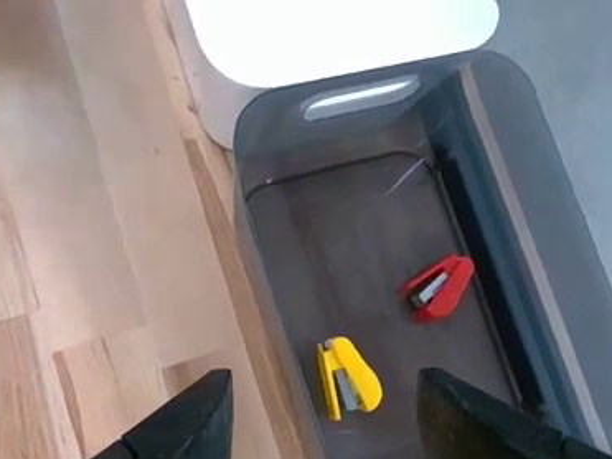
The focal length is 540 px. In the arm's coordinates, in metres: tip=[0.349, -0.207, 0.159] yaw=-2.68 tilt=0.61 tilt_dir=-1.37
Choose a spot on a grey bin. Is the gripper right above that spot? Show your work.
Grey bin: pixel (569, 332)
Spot straight below the gripper: (244, 407)
Error right in the image ≈ 0.156 m
Error up in the image ≈ 0.036 m
Image right, in the arm's axes = (cos(yaw), sin(yaw)) = (cos(-2.68), sin(-2.68)) = (-0.895, -0.445)
Image up, in the arm's axes = (-sin(yaw), cos(yaw)) = (0.445, -0.895)
Move = error right × image right + error up × image up = 0.156 × (-0.895, -0.445) + 0.036 × (0.445, -0.895) = (-0.124, -0.102) m
New position = tip + move = (0.349, -0.207) + (-0.124, -0.102) = (0.225, -0.309) m
Length of the move = √((-0.124)² + (-0.102)²) = 0.161 m
Lined up (within 0.02 m)? 0.161 ≥ 0.02, so no
